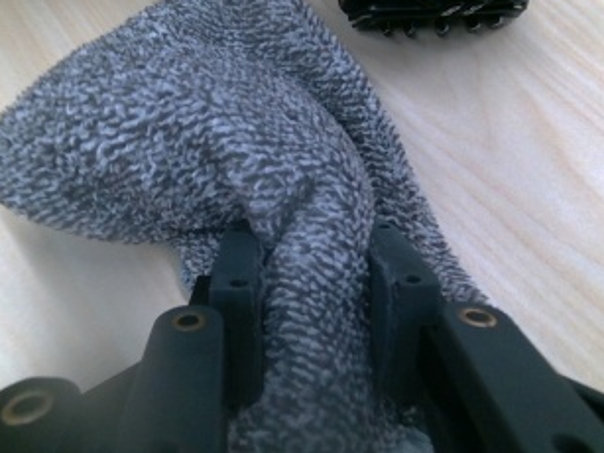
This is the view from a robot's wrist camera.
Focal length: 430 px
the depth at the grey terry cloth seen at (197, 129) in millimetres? About 83 mm.
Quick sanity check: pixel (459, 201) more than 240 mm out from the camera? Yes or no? No.
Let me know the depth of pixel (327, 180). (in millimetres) About 88 mm.
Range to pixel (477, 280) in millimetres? About 128 mm.
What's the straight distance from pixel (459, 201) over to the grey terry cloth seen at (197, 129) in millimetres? About 87 mm.
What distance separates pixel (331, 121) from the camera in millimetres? About 97 mm.
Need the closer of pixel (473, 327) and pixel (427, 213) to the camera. Pixel (473, 327).
